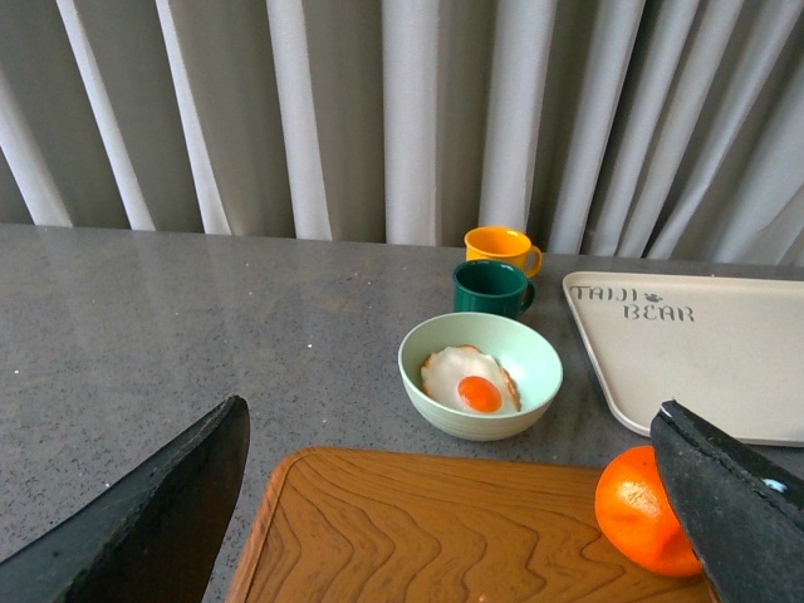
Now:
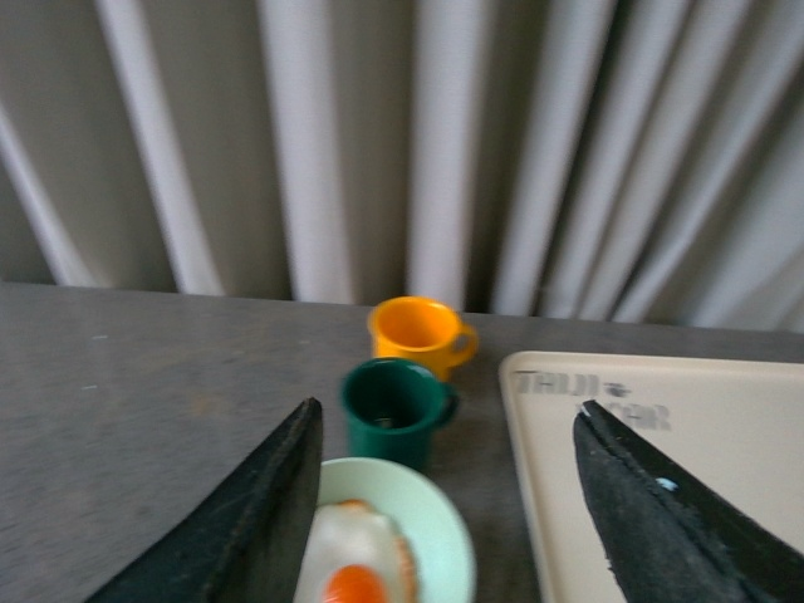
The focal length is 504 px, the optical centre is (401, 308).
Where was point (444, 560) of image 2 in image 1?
[537, 370]
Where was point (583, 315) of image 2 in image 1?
[623, 253]
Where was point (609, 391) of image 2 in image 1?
[646, 298]
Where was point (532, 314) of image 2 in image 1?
[581, 253]
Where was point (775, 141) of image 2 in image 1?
[776, 101]
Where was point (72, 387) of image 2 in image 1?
[237, 293]
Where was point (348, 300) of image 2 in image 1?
[432, 242]
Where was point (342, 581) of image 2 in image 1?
[468, 383]
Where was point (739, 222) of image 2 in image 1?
[750, 170]
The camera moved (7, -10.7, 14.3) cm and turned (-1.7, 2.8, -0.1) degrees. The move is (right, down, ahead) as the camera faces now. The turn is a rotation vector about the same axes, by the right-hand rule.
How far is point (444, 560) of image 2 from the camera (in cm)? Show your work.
Same point in image 1: (537, 370)
Lens distortion: small
With the camera's turn undone = (537, 370) rotated by (1.7, -2.8, 0.1) degrees = (510, 354)
Disparity in y = 354 - 560 = -206 px
Pixels from centre = 354 - 308 = 46 px
Depth = (focal length * move down - pixels from centre * move ahead) / disparity = (504 * (-10.7) - 46 * 14.3) / (-206) = (-5392.8 - 657.8) / (-206) = -6050.6 / (-206) = 29.4 cm
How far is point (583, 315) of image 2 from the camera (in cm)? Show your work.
Same point in image 1: (623, 253)
Lens distortion: small
With the camera's turn undone = (623, 253) rotated by (1.7, -2.8, 0.1) degrees = (595, 239)
Disparity in y = 239 - 315 = -76 px
Pixels from centre = 239 - 308 = -69 px
Depth = (focal length * move down - pixels from centre * move ahead) / disparity = (504 * (-10.7) - (-69) * 14.3) / (-76) = (-5392.8 - (-986.7)) / (-76) = -4406.1 / (-76) = 58.0 cm
